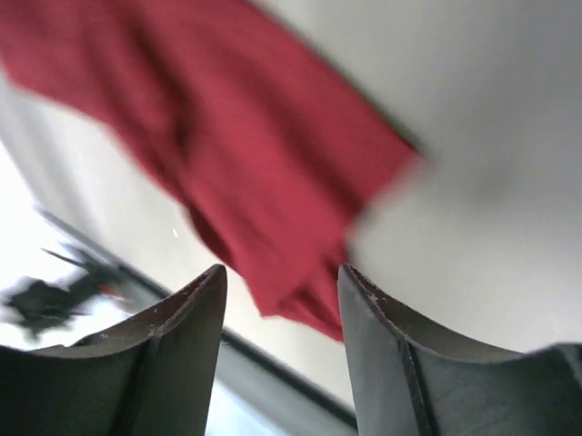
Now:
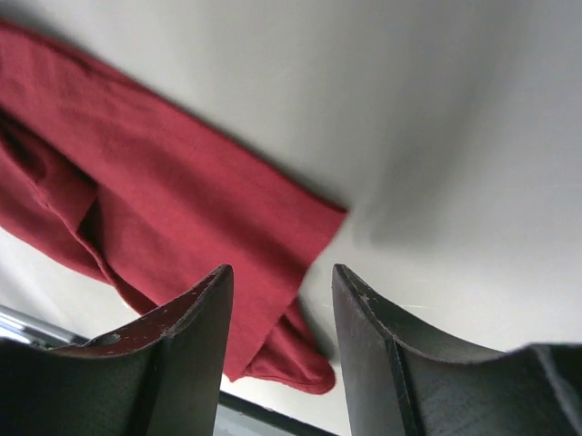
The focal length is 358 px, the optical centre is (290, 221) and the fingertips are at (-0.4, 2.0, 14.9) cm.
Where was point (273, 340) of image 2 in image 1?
[311, 278]
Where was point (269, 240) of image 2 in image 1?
[333, 172]
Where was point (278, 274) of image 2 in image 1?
[333, 208]
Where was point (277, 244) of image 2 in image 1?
[339, 177]
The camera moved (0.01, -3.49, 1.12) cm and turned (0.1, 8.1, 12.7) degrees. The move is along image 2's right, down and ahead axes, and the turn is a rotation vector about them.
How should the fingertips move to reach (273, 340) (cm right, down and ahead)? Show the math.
Same point in image 1: (311, 278)
Lens distortion: small
Corrected for the turn = (311, 278) rotated by (-0.1, -8.1, -12.7) degrees = (273, 278)
Shift in y = 278 - 340 = -62 px
Pixels from centre = 278 - 221 = 57 px
Depth = (focal length * move down - pixels from centre * move ahead) / shift = (358 * (-3.49) - 57 * 1.12) / (-62) = (-1249.42 - 63.84) / (-62) = -1313.26 / (-62) = 21.2 cm
Right of the camera = (x - centre x) * depth / focal length = (273 - 290) * 21.2 / 358 = -1.0 cm
Down from the camera = (y - centre y) * depth / focal length = (340 - 221) * 21.2 / 358 = 7.0 cm
From the fingertips = (right, down, depth) - fingertips = (-1.0, 7.0, 21.2) - (-0.4, 2.0, 14.9) = (-0.6, 5.0, 6.3) cm
Between the fingers? no
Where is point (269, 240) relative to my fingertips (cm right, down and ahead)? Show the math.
Same point in image 1: (333, 172)
Lens distortion: small
Corrected for the turn = (333, 172) rotated by (-0.1, -8.1, -12.7) degrees = (271, 170)
Shift in y = 170 - 240 = -70 px
Pixels from centre = 170 - 221 = -51 px
Depth = (focal length * move down - pixels from centre * move ahead) / shift = (358 * (-3.49) - (-51) * 1.12) / (-70) = (-1249.42 - (-57.12)) / (-70) = -1192.3 / (-70) = 17.0 cm
Right of the camera = (x - centre x) * depth / focal length = (269 - 290) * 17.0 / 358 = -1.0 cm
Down from the camera = (y - centre y) * depth / focal length = (240 - 221) * 17.0 / 358 = 0.9 cm
From the fingertips = (right, down, depth) - fingertips = (-1.0, 0.9, 17.0) - (-0.4, 2.0, 14.9) = (-0.6, -1.1, 2.1) cm
Between the fingers? no
